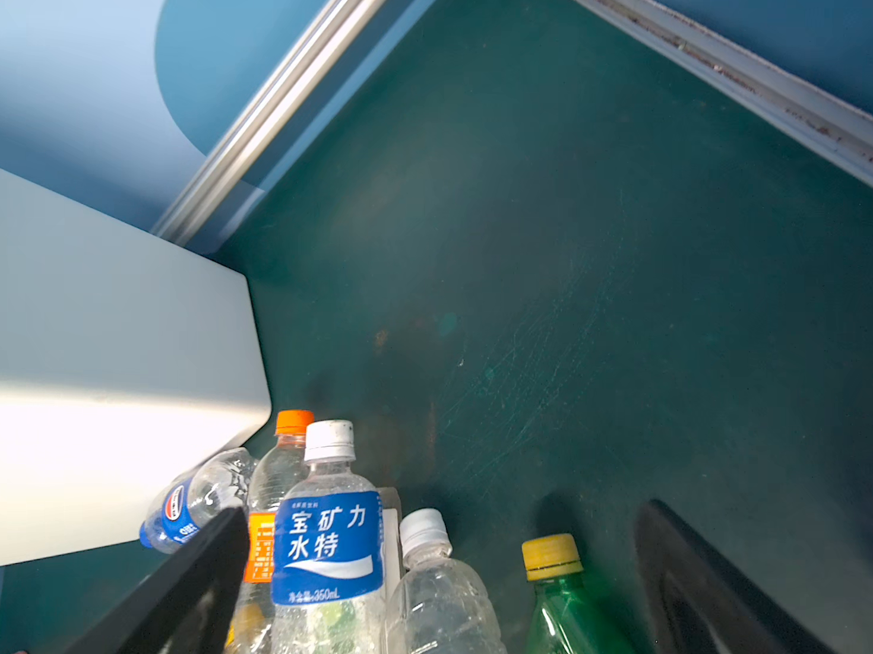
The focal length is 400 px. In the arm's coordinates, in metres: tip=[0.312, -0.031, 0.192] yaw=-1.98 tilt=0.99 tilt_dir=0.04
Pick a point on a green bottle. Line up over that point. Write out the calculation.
Green bottle: pixel (577, 648)
Where the gripper would land: (589, 492)
Gap right in the picture ≈ -0.009 m
Gap up in the picture ≈ -0.064 m
Picture right, in the arm's axes = (cos(yaw), sin(yaw)) = (cos(-1.98), sin(-1.98)) = (-0.398, -0.917)
Picture up, in the arm's axes = (-sin(yaw), cos(yaw)) = (0.917, -0.398)
Move = gap right × picture right + gap up × picture up = -0.009 × (-0.398, -0.917) + (-0.064) × (0.917, -0.398) = (-0.055, 0.034) m
Goal = tip + move = (0.312, -0.031) + (-0.055, 0.034) = (0.257, 0.003) m
Length of the move = √((-0.055)² + 0.034²) = 0.065 m
Lined up to begin with (within 0.02 m)? 0.065 ≥ 0.02, so no
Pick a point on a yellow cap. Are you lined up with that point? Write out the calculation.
Yellow cap: pixel (550, 552)
Where the gripper would land: (589, 492)
Gap right in the picture ≈ -0.019 m
Gap up in the picture ≈ -0.028 m
Picture right, in the arm's axes = (cos(yaw), sin(yaw)) = (cos(-1.98), sin(-1.98)) = (-0.398, -0.917)
Picture up, in the arm's axes = (-sin(yaw), cos(yaw)) = (0.917, -0.398)
Move = gap right × picture right + gap up × picture up = -0.019 × (-0.398, -0.917) + (-0.028) × (0.917, -0.398) = (-0.018, 0.029) m
Goal = tip + move = (0.312, -0.031) + (-0.018, 0.029) = (0.294, -0.002) m
Length of the move = √((-0.018)² + 0.029²) = 0.034 m
Lined up (within 0.02 m)? 0.034 ≥ 0.02, so no
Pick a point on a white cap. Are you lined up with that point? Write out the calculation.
White cap: pixel (328, 434)
Where the gripper would land: (589, 492)
Gap right in the picture ≈ -0.135 m
Gap up in the picture ≈ 0.032 m
Picture right, in the arm's axes = (cos(yaw), sin(yaw)) = (cos(-1.98), sin(-1.98)) = (-0.398, -0.917)
Picture up, in the arm's axes = (-sin(yaw), cos(yaw)) = (0.917, -0.398)
Move = gap right × picture right + gap up × picture up = -0.135 × (-0.398, -0.917) + 0.032 × (0.917, -0.398) = (0.083, 0.111) m
Goal = tip + move = (0.312, -0.031) + (0.083, 0.111) = (0.395, 0.080) m
Length of the move = √(0.083² + 0.111²) = 0.139 m
Lined up (within 0.02 m)? 0.139 ≥ 0.02, so no
